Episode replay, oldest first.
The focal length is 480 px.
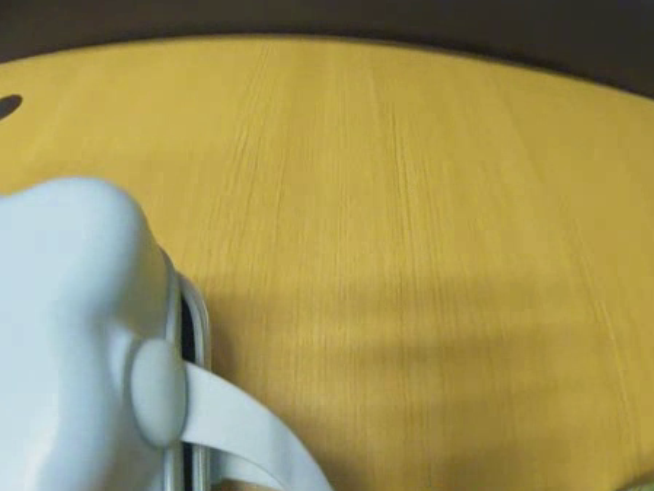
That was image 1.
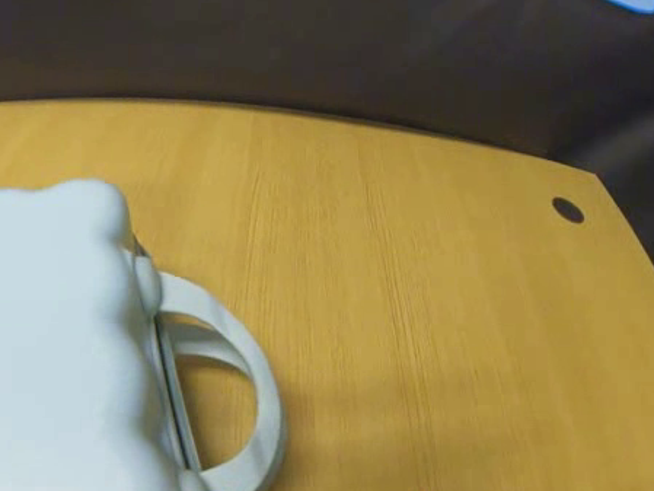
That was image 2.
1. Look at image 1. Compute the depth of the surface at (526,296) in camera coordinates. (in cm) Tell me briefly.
About 26.8 centimeters.
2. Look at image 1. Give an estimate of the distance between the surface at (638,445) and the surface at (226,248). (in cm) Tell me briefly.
Around 28.7 centimeters, point to point.
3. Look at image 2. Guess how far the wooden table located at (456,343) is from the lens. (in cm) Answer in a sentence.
It's roughly 39.2 centimeters from the lens.
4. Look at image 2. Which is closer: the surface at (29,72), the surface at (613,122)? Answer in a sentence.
The surface at (29,72) is closer to the camera.
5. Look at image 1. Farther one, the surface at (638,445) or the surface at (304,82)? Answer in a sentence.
The surface at (304,82) is the more distant one.
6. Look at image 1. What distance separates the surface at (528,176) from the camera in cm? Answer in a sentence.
I'd say 34.1 centimeters.
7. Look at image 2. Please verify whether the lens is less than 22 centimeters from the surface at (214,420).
No
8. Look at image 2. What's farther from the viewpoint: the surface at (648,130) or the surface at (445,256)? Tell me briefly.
Looks like the surface at (648,130).
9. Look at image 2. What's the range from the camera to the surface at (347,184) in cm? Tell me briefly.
Estimated at 51.6 centimeters.
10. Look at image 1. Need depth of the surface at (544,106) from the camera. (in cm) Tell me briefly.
About 41.0 centimeters from the camera.
